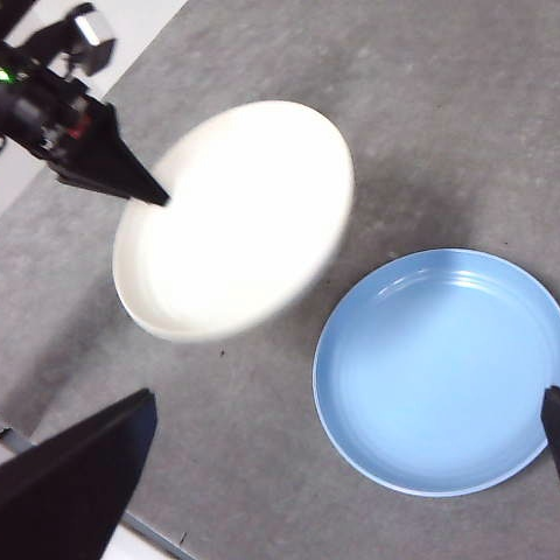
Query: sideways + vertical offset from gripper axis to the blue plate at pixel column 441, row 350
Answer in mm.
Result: right: 74mm / down: 134mm
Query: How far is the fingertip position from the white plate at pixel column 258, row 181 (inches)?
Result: around 12.4in
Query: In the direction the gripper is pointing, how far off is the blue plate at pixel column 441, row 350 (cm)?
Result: around 26.7cm
